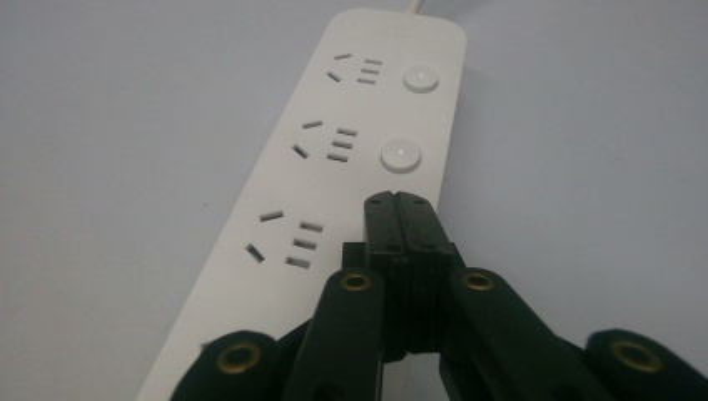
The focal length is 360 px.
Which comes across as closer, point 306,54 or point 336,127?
point 336,127

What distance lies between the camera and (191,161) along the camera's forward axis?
6.89 inches

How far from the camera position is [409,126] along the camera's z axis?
14.2 cm

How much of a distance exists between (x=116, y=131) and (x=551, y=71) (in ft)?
0.779

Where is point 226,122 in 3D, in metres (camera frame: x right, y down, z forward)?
(-0.066, -0.041, 0.187)

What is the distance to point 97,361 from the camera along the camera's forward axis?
0.129m

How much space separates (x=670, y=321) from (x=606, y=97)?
0.117 m

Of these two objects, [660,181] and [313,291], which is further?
[660,181]

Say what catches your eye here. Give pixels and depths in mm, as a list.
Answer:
- power strip [326, 192]: 126 mm

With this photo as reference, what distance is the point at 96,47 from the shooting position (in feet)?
0.728

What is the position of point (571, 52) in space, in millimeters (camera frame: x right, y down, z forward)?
(128, -87, 210)

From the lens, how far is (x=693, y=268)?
0.143 metres

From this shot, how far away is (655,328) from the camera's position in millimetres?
131

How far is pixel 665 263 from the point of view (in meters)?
0.144

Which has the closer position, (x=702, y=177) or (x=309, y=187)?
(x=309, y=187)

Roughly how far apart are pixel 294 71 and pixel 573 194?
0.157m

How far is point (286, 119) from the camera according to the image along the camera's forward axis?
0.145 metres

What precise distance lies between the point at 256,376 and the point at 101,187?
15.6 centimetres
